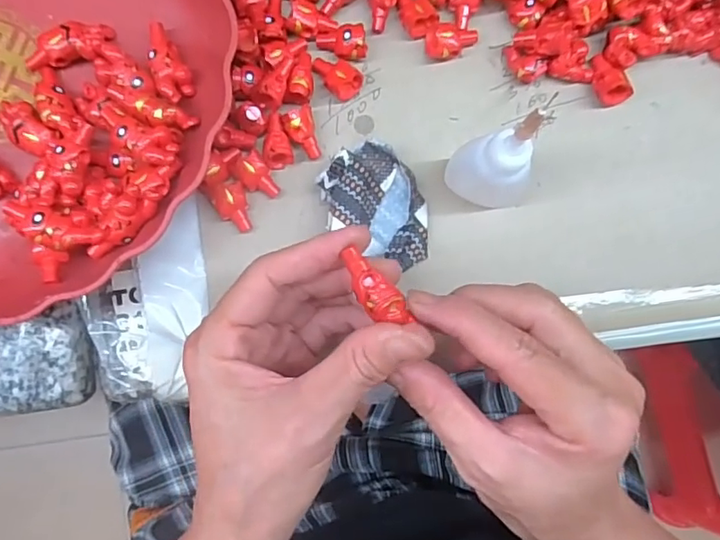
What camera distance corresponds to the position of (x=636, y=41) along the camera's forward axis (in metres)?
0.277

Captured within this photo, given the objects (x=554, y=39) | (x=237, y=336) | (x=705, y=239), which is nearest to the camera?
(x=237, y=336)

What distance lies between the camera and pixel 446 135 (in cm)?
28.6

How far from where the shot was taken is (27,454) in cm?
92.9

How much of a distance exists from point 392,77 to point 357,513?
0.275 meters

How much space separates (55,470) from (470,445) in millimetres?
969

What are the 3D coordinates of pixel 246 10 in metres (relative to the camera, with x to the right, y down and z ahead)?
(-0.056, -0.128, 0.269)

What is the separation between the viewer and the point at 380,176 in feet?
0.868

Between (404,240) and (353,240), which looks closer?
(353,240)

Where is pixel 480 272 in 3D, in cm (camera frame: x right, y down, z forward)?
(6.0, 0.1, 28.1)

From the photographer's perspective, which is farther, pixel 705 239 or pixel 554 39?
pixel 705 239

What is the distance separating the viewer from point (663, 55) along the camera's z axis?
29.0 cm

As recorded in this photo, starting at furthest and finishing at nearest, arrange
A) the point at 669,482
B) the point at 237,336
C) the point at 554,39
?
1. the point at 669,482
2. the point at 554,39
3. the point at 237,336

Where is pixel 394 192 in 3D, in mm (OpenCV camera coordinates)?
(17, -38, 270)

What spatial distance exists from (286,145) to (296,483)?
0.158m

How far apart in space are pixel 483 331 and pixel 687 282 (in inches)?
6.07

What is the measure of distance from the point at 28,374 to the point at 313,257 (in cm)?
17.0

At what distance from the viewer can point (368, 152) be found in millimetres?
260

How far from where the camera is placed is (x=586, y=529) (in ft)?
0.717

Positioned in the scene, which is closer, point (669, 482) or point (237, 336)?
point (237, 336)

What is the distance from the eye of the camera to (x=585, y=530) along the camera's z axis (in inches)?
8.63

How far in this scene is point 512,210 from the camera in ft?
0.927
